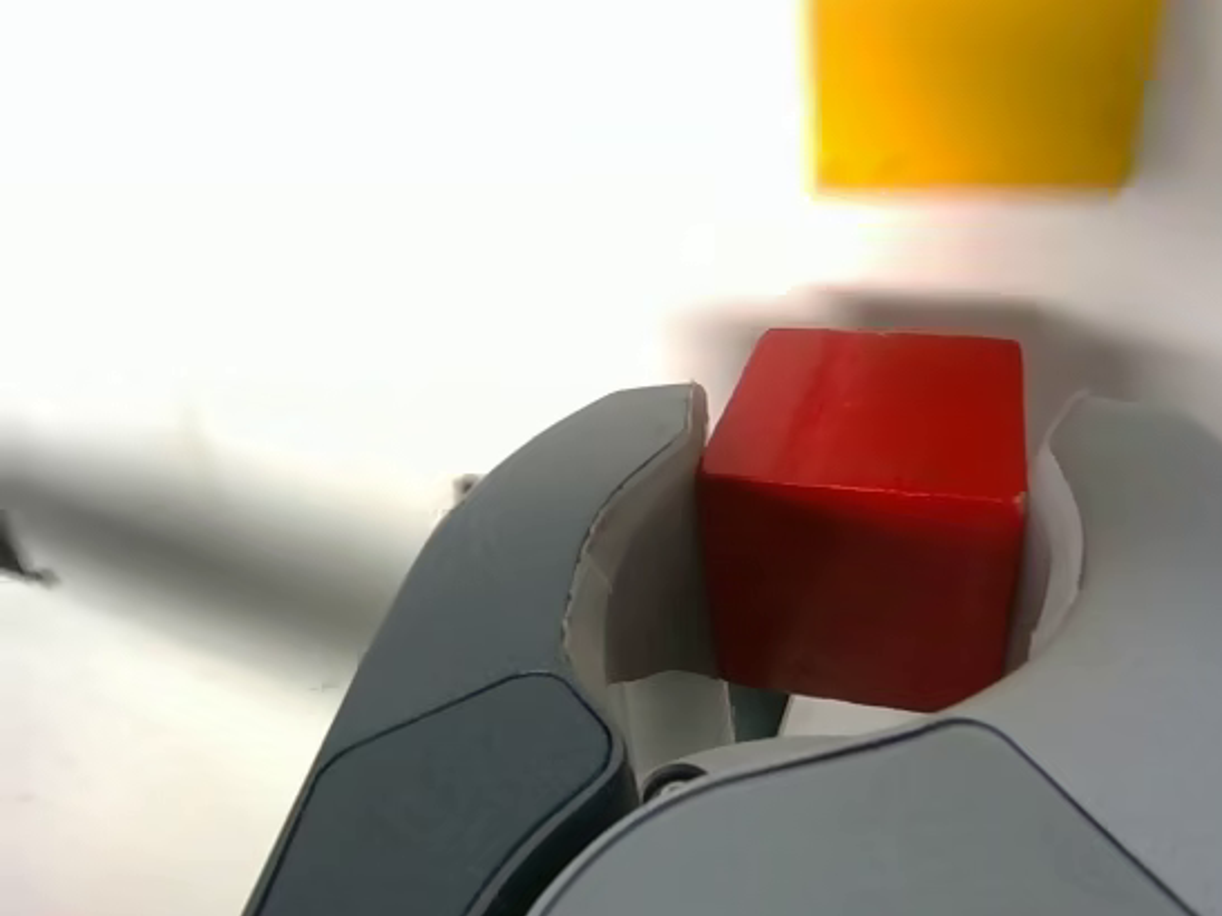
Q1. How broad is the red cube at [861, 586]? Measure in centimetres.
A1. Roughly 3.8 centimetres.

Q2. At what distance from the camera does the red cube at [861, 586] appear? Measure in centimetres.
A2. 10.9 centimetres from the camera.

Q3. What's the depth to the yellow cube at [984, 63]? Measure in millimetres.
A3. Around 102 millimetres.

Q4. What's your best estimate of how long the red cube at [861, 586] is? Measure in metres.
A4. 0.054 metres end to end.

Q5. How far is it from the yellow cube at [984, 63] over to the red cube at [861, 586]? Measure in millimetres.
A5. approx 64 millimetres

